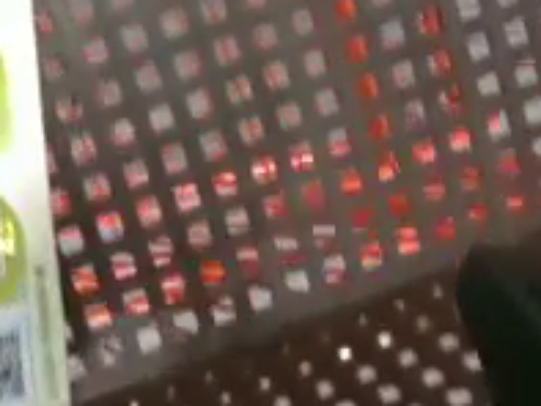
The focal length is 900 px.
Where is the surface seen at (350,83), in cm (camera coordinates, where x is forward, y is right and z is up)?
(27.3, 2.1, 3.4)

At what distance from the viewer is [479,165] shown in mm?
283

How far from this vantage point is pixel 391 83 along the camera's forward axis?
277 mm

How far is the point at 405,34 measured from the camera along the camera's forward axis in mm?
280

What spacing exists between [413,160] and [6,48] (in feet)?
0.442

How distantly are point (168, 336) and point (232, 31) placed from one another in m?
0.088

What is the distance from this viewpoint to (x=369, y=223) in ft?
0.889

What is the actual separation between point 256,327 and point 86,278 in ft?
0.167

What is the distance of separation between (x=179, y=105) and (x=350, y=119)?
0.050m

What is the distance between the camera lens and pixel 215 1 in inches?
10.27

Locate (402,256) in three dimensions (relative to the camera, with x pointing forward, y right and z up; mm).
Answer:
(273, 36, -16)

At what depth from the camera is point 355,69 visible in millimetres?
274

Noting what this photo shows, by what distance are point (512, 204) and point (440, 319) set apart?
5.3 cm

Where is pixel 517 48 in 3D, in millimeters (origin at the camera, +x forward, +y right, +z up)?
(290, 69, 44)

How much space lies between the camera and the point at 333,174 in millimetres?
269

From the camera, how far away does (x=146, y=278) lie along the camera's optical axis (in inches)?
9.84

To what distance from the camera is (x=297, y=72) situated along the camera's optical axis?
26.8 centimetres
